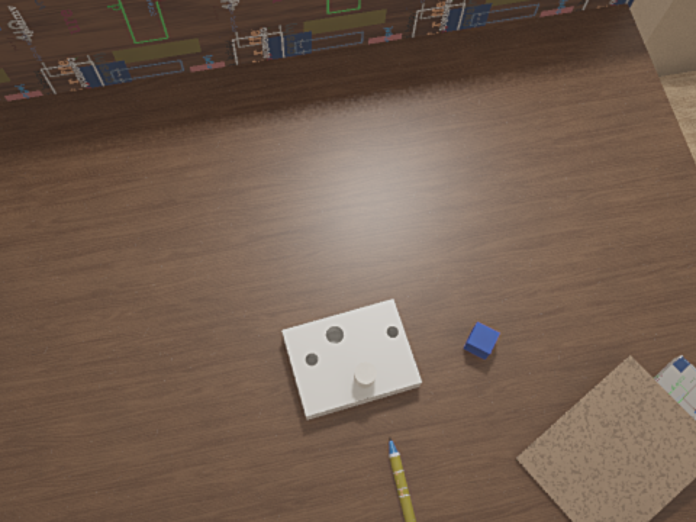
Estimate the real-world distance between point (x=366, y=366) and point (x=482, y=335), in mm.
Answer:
181
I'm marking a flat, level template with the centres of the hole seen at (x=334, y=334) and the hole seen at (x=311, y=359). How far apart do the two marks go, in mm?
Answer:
50
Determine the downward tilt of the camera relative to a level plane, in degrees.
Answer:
69
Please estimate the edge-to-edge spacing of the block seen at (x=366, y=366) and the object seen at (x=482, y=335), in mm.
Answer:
82
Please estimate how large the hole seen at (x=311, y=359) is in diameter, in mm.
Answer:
19
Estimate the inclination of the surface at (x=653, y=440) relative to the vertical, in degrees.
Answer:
81
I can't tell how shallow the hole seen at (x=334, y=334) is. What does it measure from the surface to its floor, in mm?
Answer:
28
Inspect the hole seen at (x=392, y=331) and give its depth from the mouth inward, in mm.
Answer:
24
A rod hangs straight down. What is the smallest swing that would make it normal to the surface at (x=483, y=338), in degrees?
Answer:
0
